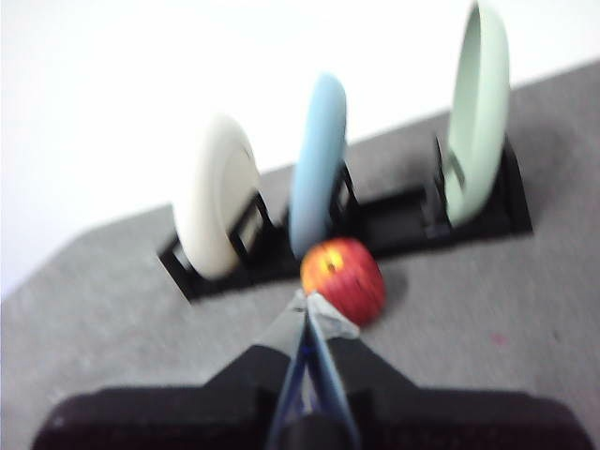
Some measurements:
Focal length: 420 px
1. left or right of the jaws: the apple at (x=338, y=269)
Right.
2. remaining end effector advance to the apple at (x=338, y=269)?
7.9 inches.
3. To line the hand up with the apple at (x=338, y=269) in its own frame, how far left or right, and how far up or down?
Right 1.1 inches, down 3.6 inches.
